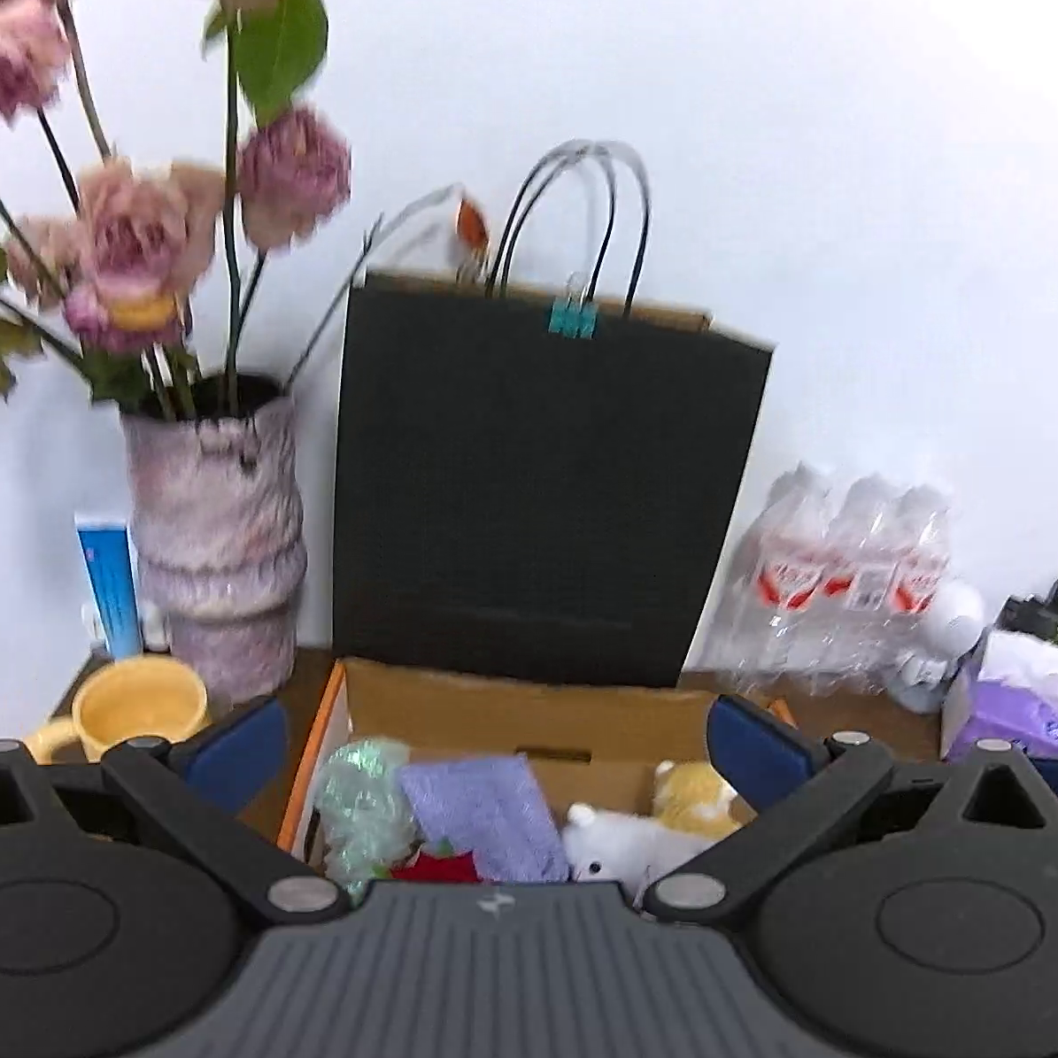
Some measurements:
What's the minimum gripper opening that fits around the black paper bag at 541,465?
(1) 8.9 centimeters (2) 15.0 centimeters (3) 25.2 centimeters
(3) 25.2 centimeters
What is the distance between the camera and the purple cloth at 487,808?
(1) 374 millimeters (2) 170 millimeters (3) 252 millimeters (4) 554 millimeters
(1) 374 millimeters
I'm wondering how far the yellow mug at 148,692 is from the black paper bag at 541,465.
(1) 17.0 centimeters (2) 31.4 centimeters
(2) 31.4 centimeters
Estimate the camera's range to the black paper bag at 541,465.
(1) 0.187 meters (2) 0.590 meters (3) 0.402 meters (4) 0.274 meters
(3) 0.402 meters
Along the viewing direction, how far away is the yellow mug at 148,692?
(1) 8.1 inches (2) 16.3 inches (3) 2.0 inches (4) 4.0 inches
(2) 16.3 inches
